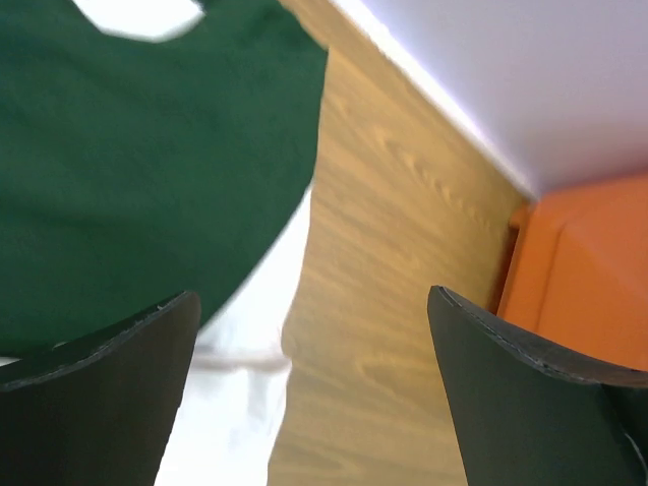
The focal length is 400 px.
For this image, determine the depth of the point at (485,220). 403 millimetres
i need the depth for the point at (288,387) 266 millimetres
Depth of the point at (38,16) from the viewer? 186 millimetres
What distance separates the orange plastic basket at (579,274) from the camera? 326 millimetres
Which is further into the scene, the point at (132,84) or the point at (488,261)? The point at (488,261)
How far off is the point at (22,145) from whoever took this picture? 182 millimetres
